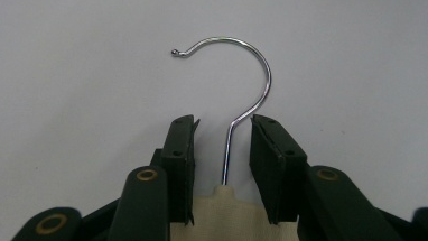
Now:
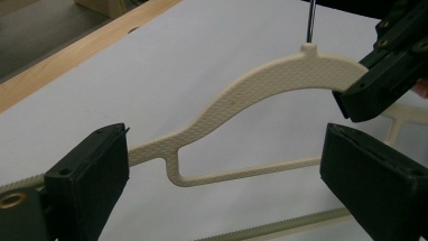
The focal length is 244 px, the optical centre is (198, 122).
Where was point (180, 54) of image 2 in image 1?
out of view
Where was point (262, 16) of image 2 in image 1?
out of view
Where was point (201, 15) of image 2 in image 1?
out of view
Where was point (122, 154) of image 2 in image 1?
on the gripper
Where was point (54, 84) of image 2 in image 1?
out of view
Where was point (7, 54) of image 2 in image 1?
out of view
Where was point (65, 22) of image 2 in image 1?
out of view
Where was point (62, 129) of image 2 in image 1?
out of view
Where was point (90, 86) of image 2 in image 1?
out of view
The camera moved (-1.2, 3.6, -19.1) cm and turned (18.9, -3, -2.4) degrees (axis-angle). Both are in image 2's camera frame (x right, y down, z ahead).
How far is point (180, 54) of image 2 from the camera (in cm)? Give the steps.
In image 1: out of view, so can't triangulate
Estimated depth ≈ 39.1 cm
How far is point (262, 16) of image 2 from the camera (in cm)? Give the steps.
In image 1: out of view, so can't triangulate
Estimated depth ≈ 45.4 cm
